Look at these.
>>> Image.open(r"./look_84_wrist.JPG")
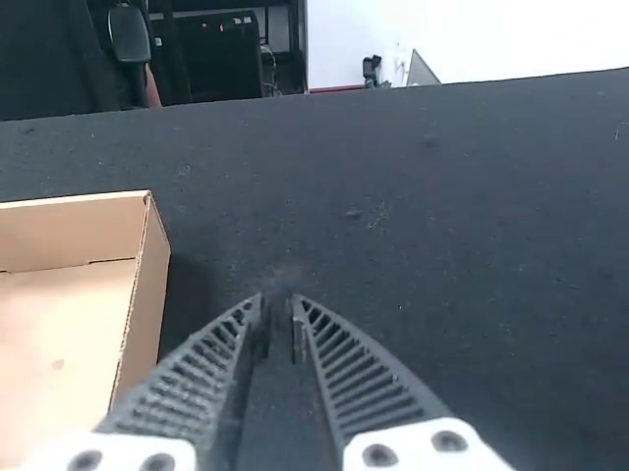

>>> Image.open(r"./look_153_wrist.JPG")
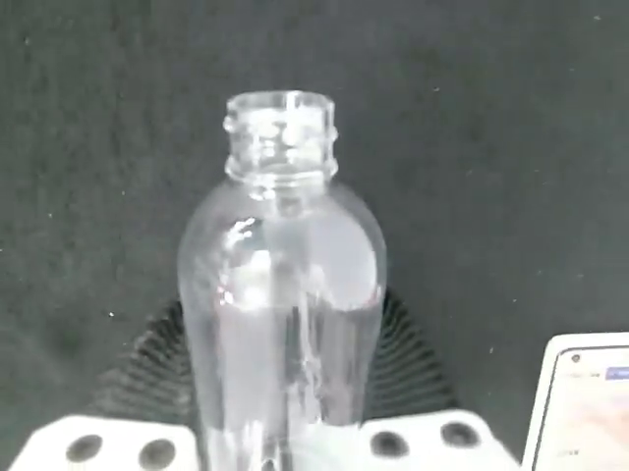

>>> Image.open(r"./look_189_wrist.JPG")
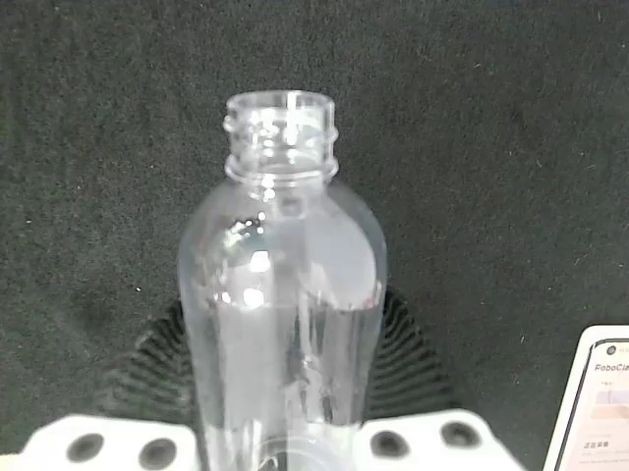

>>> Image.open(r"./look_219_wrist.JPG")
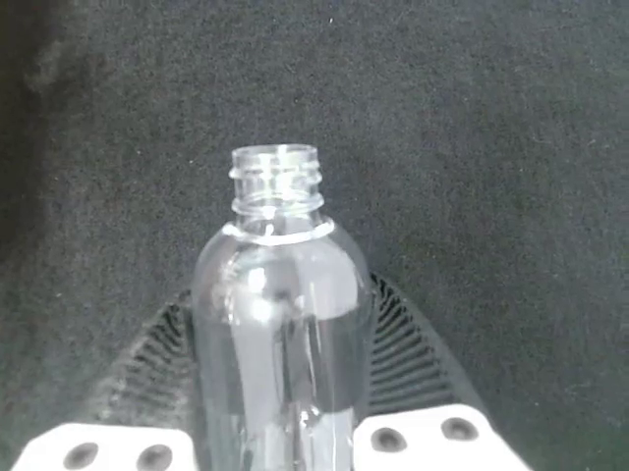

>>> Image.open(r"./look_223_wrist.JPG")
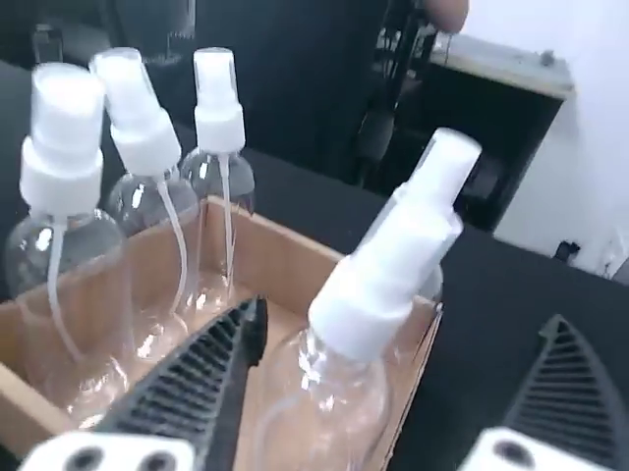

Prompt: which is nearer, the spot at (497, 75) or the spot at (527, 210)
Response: spot at (497, 75)

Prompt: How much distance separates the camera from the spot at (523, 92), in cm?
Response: 126.8

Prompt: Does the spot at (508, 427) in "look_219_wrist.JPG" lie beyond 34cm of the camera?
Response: No

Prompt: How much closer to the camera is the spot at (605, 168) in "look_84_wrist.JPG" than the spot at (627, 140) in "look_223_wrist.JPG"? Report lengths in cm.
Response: 91.6

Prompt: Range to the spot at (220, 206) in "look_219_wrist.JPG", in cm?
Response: 16.8

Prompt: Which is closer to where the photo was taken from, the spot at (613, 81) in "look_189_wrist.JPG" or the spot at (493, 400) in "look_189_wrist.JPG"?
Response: spot at (613, 81) in "look_189_wrist.JPG"

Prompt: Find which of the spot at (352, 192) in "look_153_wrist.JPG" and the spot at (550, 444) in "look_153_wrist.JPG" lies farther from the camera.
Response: spot at (550, 444) in "look_153_wrist.JPG"

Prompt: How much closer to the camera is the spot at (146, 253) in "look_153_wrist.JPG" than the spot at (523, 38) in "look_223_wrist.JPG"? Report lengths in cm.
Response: 116.4

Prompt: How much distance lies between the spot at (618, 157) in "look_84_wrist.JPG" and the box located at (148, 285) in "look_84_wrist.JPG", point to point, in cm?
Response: 33.2

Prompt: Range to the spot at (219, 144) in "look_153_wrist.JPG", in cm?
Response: 18.5

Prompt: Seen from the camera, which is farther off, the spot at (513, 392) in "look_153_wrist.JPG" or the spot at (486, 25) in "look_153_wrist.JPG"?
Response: spot at (513, 392) in "look_153_wrist.JPG"

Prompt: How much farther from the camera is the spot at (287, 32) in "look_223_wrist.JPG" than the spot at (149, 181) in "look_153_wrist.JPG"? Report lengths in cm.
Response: 41.2

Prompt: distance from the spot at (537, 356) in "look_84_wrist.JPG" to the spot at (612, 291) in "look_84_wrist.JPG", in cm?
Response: 6.6

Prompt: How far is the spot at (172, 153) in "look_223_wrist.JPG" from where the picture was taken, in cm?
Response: 17.8

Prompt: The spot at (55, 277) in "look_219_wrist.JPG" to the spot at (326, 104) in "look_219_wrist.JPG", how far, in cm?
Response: 11.9

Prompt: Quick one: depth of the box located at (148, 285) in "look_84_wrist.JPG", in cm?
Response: 22.6

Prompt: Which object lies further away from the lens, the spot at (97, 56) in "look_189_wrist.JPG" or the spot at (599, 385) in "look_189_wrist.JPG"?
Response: spot at (599, 385) in "look_189_wrist.JPG"

